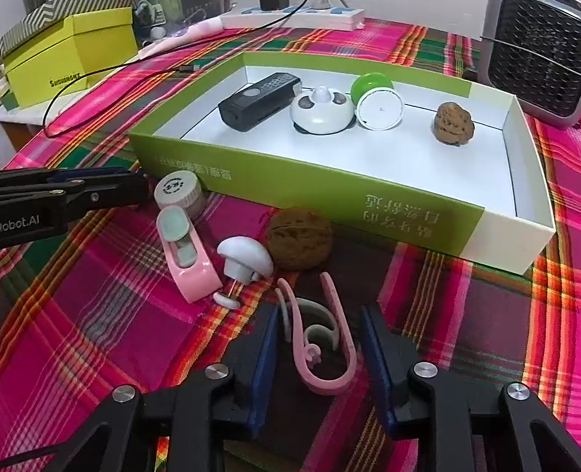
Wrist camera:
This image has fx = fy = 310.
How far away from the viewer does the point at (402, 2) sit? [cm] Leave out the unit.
44.7

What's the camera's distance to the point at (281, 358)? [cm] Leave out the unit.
11.9

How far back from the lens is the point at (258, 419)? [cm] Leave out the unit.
7.0

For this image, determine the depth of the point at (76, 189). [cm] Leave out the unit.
12.8

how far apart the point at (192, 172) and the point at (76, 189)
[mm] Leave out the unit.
67

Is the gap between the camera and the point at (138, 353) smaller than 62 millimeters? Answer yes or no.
No

